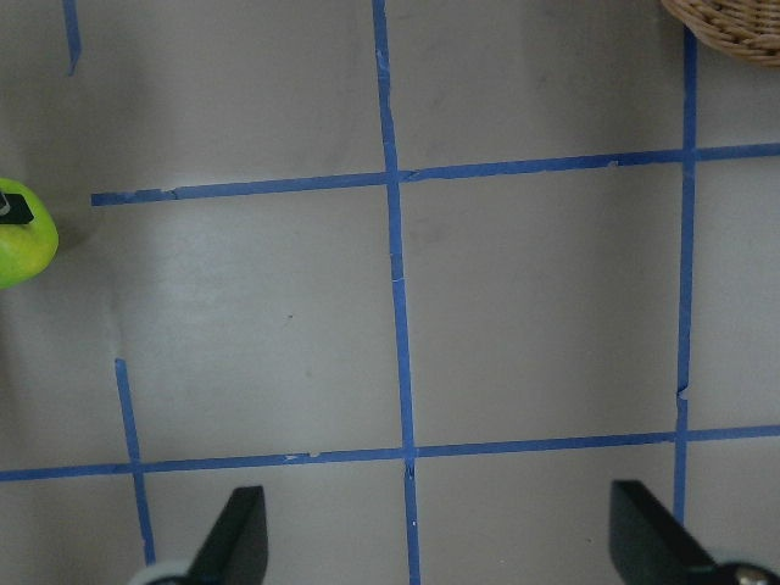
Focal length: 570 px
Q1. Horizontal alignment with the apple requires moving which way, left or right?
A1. left

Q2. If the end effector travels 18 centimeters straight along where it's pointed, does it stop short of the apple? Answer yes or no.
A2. yes

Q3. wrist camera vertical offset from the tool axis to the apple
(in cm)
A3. up: 6.3 centimeters

